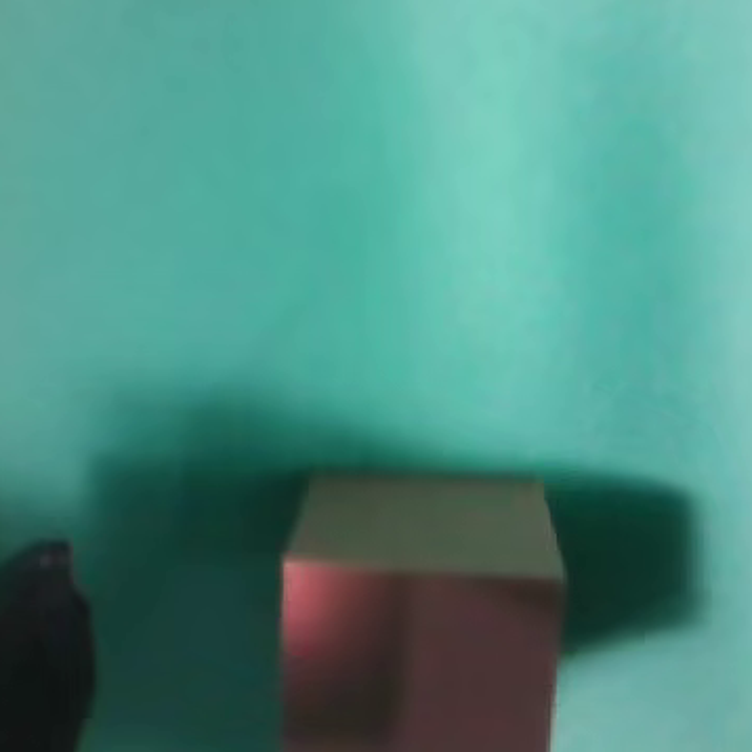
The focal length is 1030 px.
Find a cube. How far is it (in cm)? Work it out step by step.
Location: (423, 612)
Opposite edges: (282, 639), (557, 652)
Size in the image = sqrt((557 - 282)**2 + (652 - 639)**2) = 275 px
Physical size ~ 2.9 cm
Depth = focal length * physical size / size in the image = 1030 * 2.9 / 275 = 10.9 cm
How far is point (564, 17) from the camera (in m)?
0.124
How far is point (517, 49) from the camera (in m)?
0.124
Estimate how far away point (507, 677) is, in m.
0.109
